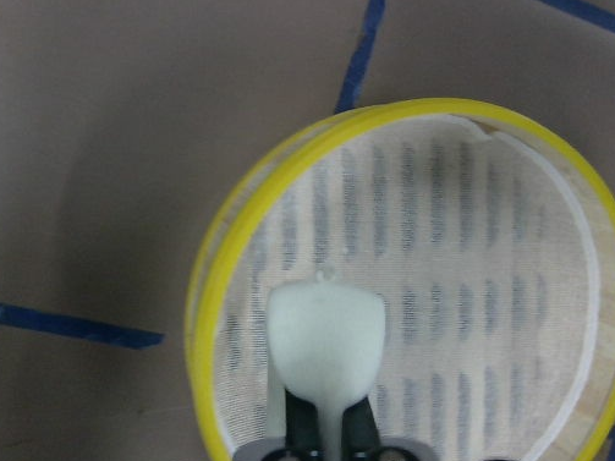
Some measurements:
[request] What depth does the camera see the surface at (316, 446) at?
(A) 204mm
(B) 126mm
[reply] B
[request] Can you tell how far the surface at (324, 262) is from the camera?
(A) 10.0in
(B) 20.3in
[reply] A
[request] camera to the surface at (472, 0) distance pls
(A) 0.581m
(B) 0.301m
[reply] B
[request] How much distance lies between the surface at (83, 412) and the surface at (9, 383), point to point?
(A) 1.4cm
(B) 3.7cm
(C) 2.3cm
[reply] B
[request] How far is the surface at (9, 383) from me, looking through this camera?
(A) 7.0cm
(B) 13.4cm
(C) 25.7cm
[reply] C
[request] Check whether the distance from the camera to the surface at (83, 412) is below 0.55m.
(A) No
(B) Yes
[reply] B
